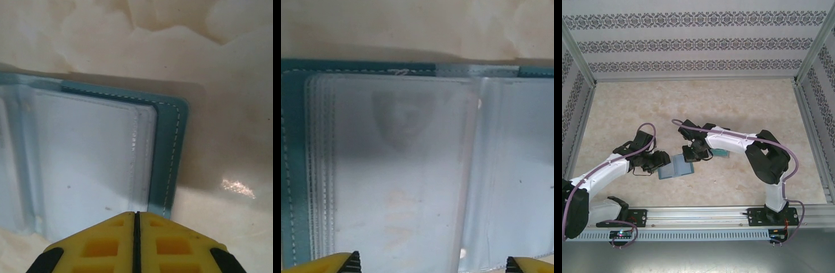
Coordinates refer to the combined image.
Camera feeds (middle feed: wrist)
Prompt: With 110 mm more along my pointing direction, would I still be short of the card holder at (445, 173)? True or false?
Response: false

